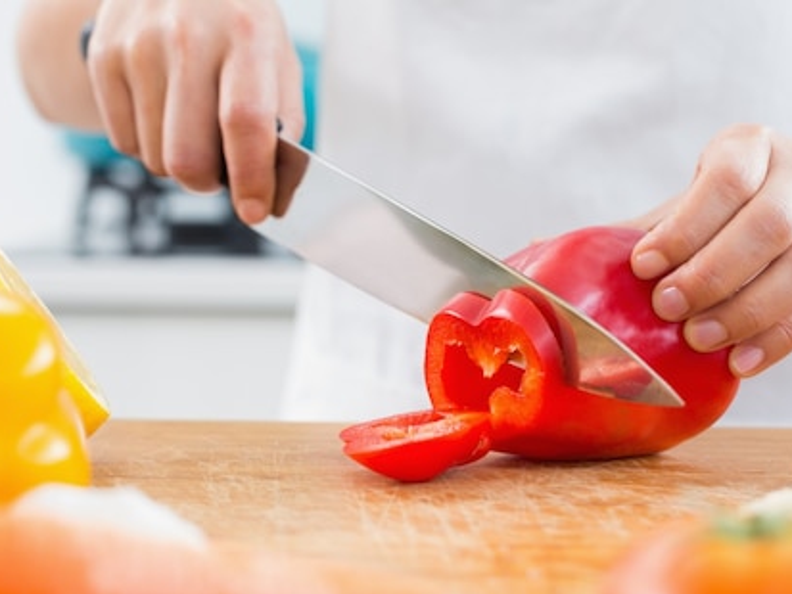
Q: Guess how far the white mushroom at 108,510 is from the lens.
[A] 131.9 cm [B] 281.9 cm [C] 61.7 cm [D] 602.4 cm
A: C
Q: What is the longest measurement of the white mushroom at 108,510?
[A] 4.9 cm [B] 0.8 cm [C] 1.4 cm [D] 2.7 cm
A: A
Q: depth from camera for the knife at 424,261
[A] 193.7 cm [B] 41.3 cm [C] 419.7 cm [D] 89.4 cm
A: D
